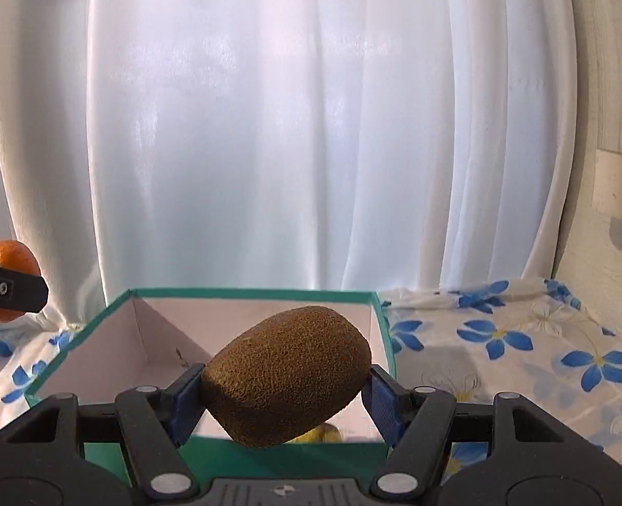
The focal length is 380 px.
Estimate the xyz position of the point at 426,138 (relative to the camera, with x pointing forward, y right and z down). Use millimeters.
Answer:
(473, 152, -150)

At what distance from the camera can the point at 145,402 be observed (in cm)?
8.3

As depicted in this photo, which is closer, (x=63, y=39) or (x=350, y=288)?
(x=63, y=39)

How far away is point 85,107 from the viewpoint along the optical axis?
1.340 ft

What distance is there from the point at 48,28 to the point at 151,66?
17.2cm

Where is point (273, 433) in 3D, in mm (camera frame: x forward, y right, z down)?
(111, -11, 56)

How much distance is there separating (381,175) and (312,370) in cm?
41.5

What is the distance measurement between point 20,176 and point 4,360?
0.277 m

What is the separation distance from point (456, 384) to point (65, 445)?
16.51 inches

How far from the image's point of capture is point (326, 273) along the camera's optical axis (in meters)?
0.545

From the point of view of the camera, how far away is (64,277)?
1.587ft

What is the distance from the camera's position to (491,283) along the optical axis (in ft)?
1.893

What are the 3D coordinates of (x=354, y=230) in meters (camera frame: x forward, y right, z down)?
(0.524, 0.060, -0.031)

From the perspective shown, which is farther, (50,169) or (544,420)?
(50,169)

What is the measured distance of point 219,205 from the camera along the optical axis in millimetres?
489

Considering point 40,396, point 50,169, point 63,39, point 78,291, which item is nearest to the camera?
point 40,396

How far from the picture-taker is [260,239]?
0.517 meters

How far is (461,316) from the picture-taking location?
0.536 m

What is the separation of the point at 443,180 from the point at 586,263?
292 mm

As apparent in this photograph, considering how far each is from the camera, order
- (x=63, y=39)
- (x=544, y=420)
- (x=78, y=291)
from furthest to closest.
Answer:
(x=78, y=291) > (x=63, y=39) > (x=544, y=420)

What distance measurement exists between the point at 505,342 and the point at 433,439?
0.473 metres

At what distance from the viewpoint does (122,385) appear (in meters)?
0.384

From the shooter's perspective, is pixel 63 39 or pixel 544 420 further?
pixel 63 39
